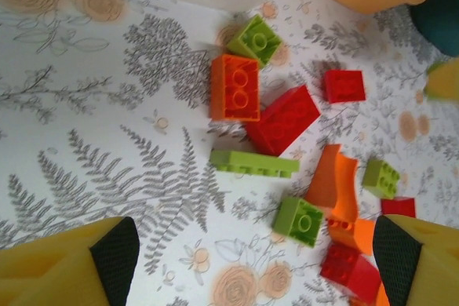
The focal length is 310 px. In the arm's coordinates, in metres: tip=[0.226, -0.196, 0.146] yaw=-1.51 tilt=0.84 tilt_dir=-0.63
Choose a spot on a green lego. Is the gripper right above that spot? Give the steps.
Green lego: pixel (256, 42)
Where the gripper would land: (139, 197)
Offset right in the image ≈ 0.083 m
Offset up in the image ≈ 0.120 m
Image right, in the arm's axes = (cos(yaw), sin(yaw)) = (cos(-1.51), sin(-1.51)) = (0.061, -0.998)
Image up, in the arm's axes = (-sin(yaw), cos(yaw)) = (0.998, 0.061)
Move = offset right × image right + offset up × image up = 0.083 × (0.061, -0.998) + 0.120 × (0.998, 0.061) = (0.125, -0.076) m
Goal = tip + move = (0.226, -0.196) + (0.125, -0.076) = (0.351, -0.272) m
Distance to move = √(0.125² + (-0.076)²) = 0.146 m
Lined up (within 0.02 m)? 0.146 ≥ 0.02, so no
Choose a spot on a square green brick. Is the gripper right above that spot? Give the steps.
Square green brick: pixel (298, 220)
Where the gripper would land: (139, 197)
Offset right in the image ≈ 0.120 m
Offset up in the image ≈ -0.023 m
Image right, in the arm's axes = (cos(yaw), sin(yaw)) = (cos(-1.51), sin(-1.51)) = (0.061, -0.998)
Image up, in the arm's axes = (-sin(yaw), cos(yaw)) = (0.998, 0.061)
Move = offset right × image right + offset up × image up = 0.120 × (0.061, -0.998) + (-0.023) × (0.998, 0.061) = (-0.016, -0.121) m
Goal = tip + move = (0.226, -0.196) + (-0.016, -0.121) = (0.210, -0.317) m
Distance to move = √((-0.016)² + (-0.121)²) = 0.122 m
Lined up (within 0.02 m)? 0.122 ≥ 0.02, so no
